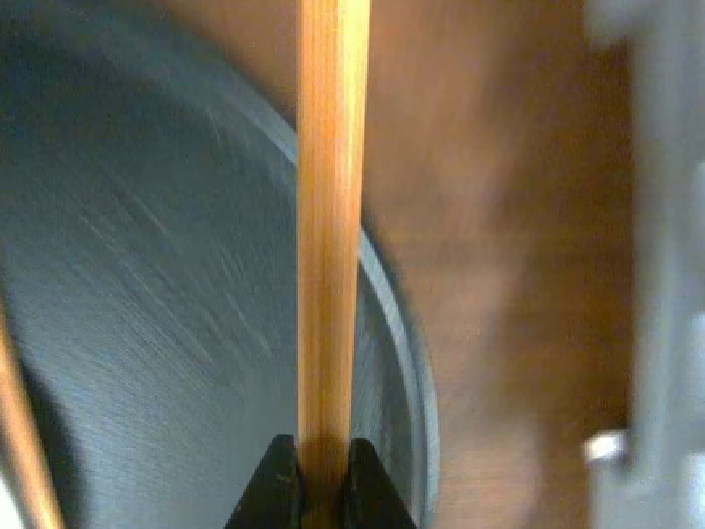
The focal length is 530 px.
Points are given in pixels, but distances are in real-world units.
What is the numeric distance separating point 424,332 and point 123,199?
4.43 inches

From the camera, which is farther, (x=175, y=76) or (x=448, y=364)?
(x=448, y=364)

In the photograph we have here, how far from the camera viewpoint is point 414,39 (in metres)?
0.17

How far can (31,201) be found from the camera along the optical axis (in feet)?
0.57

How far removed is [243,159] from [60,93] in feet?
0.21

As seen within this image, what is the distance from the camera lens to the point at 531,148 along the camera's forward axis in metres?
0.17

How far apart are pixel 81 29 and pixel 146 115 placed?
3.2 centimetres

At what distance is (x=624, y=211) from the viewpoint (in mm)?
175

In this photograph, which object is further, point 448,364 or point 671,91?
point 448,364

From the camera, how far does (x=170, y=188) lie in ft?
0.56

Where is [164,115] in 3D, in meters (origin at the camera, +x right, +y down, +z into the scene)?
(-0.061, -0.048, 0.166)

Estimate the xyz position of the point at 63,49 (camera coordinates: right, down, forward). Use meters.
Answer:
(-0.092, -0.069, 0.162)

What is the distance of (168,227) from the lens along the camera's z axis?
0.17 meters

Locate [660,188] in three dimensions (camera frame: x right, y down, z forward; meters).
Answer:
(0.096, -0.024, 0.170)

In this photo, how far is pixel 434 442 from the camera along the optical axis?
19.3 cm

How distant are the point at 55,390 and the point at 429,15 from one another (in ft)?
0.60

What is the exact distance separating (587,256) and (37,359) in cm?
19.8

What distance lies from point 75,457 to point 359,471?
6.49 inches

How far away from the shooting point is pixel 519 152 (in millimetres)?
172

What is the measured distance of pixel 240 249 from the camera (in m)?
0.18
